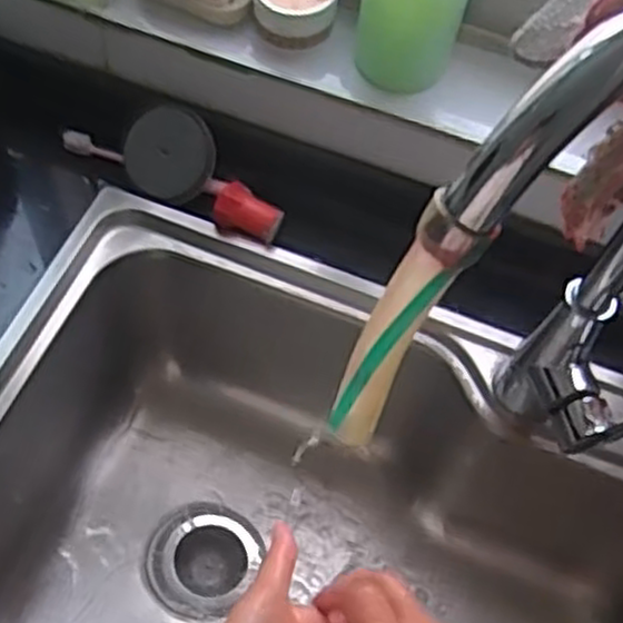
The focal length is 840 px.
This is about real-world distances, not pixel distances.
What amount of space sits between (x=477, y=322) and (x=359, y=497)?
0.240m

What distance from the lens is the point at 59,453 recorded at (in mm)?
818

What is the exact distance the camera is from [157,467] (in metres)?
0.831

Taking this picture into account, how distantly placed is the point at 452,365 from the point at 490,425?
0.188 feet

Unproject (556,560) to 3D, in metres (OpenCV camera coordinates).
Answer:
(0.232, 0.237, 0.795)

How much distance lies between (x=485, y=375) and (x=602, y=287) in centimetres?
15.5

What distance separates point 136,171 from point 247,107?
4.51 inches

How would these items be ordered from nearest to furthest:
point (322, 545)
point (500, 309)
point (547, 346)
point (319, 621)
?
1. point (319, 621)
2. point (547, 346)
3. point (500, 309)
4. point (322, 545)

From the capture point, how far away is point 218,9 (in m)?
0.710

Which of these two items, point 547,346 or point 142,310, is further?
point 142,310

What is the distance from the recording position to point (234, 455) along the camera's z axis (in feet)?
2.779

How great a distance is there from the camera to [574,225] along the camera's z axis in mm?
349

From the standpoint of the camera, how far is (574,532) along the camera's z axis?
0.793 meters

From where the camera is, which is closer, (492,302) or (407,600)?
(407,600)

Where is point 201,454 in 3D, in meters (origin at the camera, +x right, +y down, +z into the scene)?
(-0.113, 0.147, 0.842)

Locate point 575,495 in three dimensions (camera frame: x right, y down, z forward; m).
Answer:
(0.248, 0.175, 0.798)

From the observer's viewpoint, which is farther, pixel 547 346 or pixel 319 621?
pixel 547 346

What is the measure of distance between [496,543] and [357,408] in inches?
18.66

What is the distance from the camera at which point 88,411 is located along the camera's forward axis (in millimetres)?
834

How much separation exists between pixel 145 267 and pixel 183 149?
0.356 feet

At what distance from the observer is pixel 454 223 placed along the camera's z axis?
0.324m

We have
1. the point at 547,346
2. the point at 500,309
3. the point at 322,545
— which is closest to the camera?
the point at 547,346

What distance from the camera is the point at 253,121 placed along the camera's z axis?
74.2 cm
